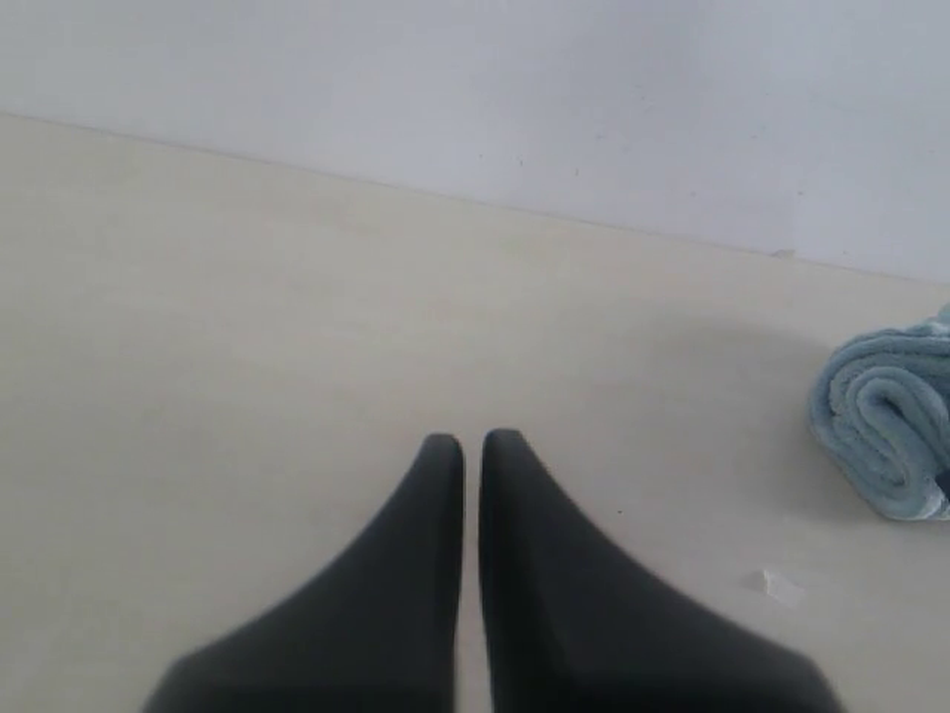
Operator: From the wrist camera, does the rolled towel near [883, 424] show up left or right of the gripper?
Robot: right
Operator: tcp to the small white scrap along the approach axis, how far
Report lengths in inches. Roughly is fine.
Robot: 7 in
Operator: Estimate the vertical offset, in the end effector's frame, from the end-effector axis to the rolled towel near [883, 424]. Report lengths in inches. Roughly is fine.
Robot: down: 4 in
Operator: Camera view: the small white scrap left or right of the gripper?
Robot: right
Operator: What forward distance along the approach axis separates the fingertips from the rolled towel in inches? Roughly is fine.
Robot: 9 in
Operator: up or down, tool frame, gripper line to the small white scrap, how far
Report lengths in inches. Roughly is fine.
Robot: down: 7 in
